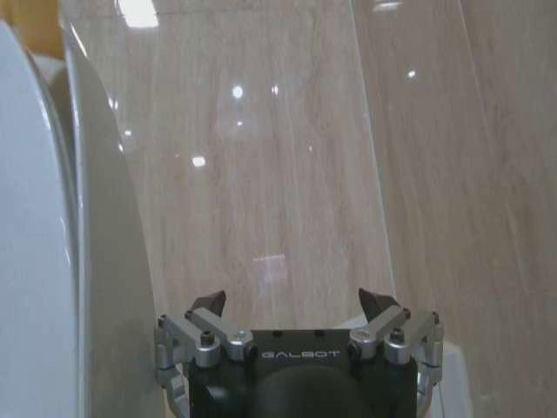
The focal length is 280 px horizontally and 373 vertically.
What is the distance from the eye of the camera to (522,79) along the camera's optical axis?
0.283 meters

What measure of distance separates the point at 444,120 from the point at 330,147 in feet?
0.676

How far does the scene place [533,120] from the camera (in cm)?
27.6

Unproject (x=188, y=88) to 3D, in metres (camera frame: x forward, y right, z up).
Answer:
(0.562, -0.184, 0.189)

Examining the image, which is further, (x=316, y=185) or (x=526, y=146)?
(x=316, y=185)

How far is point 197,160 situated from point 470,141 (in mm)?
440

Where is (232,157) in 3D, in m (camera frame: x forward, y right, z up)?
(0.541, -0.091, 0.082)

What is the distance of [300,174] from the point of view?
1.781ft

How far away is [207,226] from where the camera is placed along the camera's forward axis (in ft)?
1.683

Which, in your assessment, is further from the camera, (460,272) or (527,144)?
(460,272)

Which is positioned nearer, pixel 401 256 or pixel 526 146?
pixel 526 146

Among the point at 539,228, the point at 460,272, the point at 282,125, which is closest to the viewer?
the point at 539,228

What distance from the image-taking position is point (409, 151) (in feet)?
1.650

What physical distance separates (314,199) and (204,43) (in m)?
0.334

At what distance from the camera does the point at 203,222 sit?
51.4 centimetres

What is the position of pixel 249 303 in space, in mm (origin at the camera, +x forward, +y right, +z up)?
(494, -55, -117)

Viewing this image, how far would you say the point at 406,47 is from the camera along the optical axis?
19.16 inches

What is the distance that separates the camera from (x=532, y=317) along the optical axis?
0.292 meters

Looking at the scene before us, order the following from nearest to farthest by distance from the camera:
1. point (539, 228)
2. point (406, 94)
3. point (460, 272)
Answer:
point (539, 228) < point (460, 272) < point (406, 94)

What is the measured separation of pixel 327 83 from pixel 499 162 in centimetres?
34.6

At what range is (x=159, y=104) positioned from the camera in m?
0.551

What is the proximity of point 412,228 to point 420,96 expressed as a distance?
170 millimetres

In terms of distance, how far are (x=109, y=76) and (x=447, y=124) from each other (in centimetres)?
60.8
